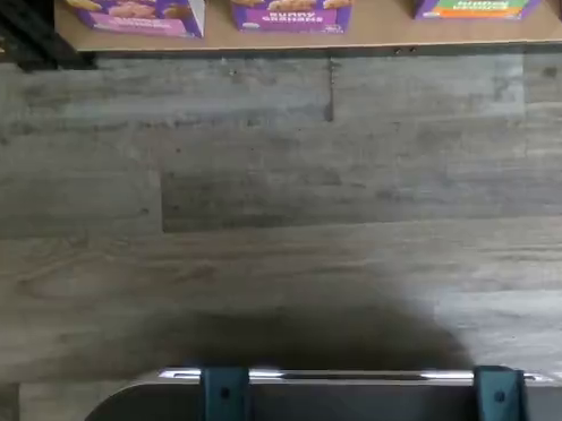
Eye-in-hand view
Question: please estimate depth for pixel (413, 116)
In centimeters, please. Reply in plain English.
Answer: Pixel (413, 116) has a depth from the camera of 94.4 cm.

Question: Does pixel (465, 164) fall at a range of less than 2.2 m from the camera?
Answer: yes

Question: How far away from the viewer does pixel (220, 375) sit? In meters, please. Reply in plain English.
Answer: Relative to the camera, pixel (220, 375) sits at a depth of 0.587 m.

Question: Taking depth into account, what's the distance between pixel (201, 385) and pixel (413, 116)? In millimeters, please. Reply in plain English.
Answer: Pixel (201, 385) and pixel (413, 116) are 521 mm apart.

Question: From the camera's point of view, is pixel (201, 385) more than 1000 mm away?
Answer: no

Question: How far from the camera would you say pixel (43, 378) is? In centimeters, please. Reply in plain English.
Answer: Relative to the camera, pixel (43, 378) sits at a depth of 92.6 cm.

